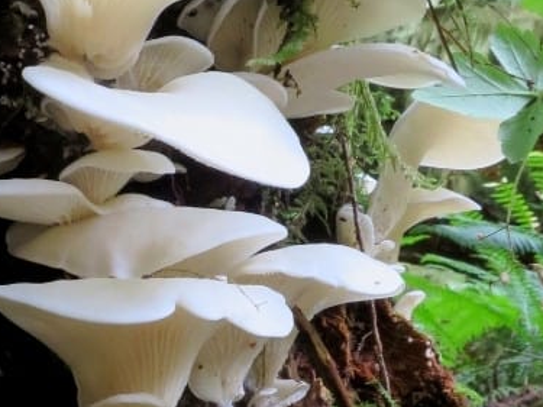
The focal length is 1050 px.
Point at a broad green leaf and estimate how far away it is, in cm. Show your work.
Pixel: (478, 93)
Edge pixels: (413, 93), (533, 94)
Span in the image = √((533 - 413)² + (94 - 93)²) = 120 px
Actual span ≈ 5.2 cm
Distance = focal length × actual span / span in the image = 1050 × 5.2 / 120 = 45.5 cm
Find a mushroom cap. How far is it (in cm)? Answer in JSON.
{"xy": [129, 328], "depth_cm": 35.7}
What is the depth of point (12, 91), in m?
0.42
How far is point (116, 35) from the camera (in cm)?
38.5
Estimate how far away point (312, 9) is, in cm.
45.2
